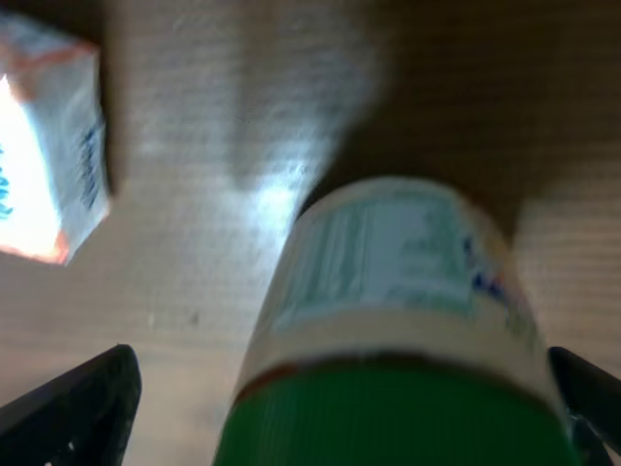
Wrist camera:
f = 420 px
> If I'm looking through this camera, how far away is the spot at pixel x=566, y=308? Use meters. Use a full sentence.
Measured from the camera, the spot at pixel x=566, y=308 is 0.13 m away.
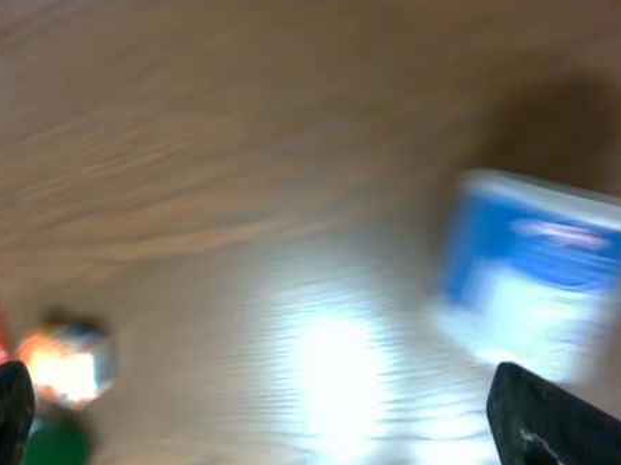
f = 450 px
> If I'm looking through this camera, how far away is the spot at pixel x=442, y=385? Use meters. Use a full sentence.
Measured from the camera, the spot at pixel x=442, y=385 is 0.32 m away.
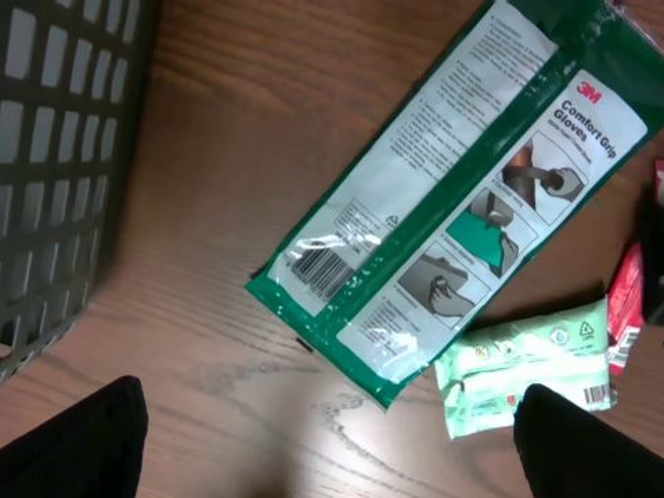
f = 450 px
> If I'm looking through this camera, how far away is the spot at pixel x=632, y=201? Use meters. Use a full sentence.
Measured from the camera, the spot at pixel x=632, y=201 is 0.31 m away.
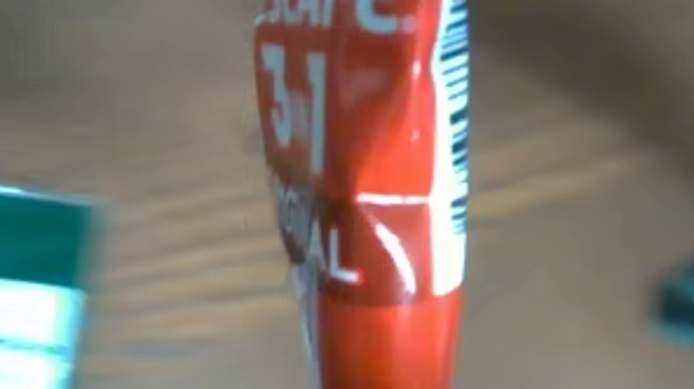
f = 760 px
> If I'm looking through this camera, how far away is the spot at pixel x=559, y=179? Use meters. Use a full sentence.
Measured from the camera, the spot at pixel x=559, y=179 is 0.46 m away.
